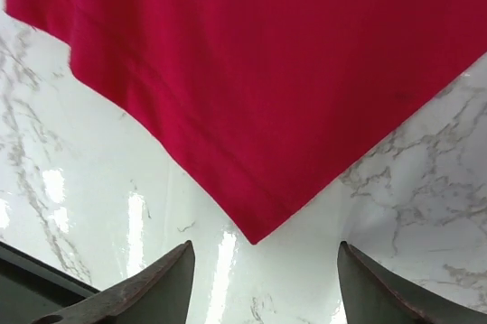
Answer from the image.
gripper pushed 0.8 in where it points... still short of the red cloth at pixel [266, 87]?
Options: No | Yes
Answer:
Yes
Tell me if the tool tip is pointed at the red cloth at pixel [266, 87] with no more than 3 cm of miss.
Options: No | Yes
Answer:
No
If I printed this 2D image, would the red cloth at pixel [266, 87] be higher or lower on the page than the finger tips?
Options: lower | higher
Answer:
higher
